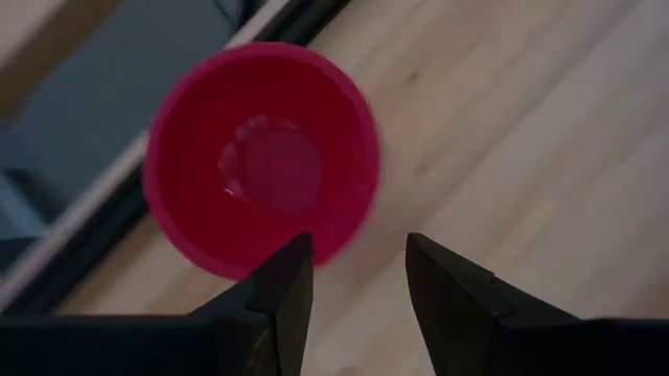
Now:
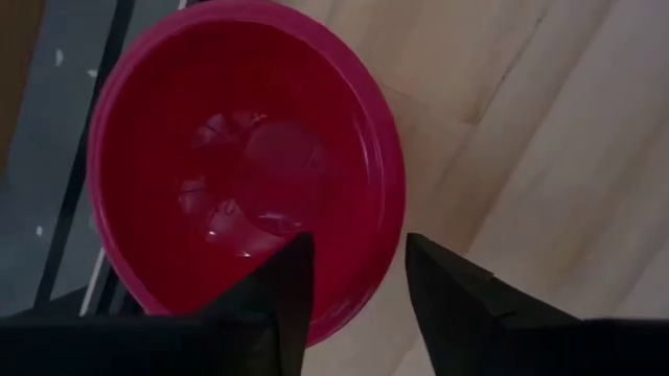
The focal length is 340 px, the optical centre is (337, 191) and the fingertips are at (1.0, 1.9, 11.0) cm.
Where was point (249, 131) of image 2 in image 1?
[271, 131]
